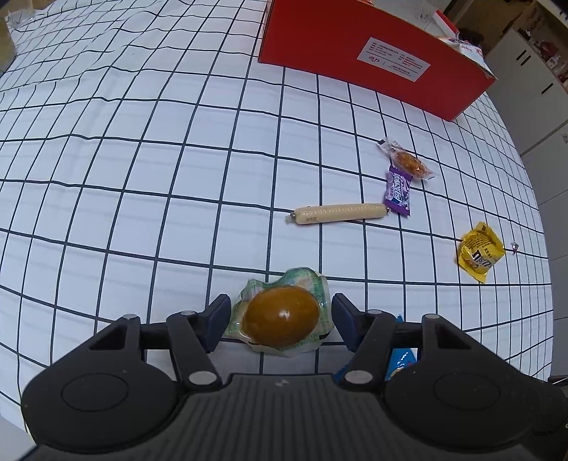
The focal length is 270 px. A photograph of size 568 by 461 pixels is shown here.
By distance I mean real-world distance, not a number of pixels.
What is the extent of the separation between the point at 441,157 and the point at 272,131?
205 mm

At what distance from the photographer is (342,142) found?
230 millimetres

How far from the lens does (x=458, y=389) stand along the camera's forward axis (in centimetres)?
4.7

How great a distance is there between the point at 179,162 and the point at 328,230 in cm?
12.4

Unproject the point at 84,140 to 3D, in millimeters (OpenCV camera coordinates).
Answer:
(-169, -83, 172)

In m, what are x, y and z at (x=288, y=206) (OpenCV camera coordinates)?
(0.006, -0.022, 0.196)

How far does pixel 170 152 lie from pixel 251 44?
0.595 feet

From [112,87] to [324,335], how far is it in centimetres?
28.6

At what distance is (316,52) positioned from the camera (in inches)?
8.87

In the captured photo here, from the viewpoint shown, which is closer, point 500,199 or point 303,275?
point 303,275

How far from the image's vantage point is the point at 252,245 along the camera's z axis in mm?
181

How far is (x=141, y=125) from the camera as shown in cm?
18.8

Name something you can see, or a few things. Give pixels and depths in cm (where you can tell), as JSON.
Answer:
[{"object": "yellow packet", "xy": [479, 253], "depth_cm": 20.2}, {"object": "clear green-printed packet", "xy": [282, 315]}, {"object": "red cardboard box", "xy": [359, 53], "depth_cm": 21.8}, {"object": "purple candy", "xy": [398, 191], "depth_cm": 21.6}, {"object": "sausage stick", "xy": [338, 213], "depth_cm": 19.6}]

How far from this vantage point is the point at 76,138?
0.170 metres

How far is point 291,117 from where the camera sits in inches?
8.88

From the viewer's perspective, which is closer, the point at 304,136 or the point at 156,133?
the point at 156,133

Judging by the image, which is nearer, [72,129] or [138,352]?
[138,352]

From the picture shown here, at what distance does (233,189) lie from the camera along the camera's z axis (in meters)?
0.190
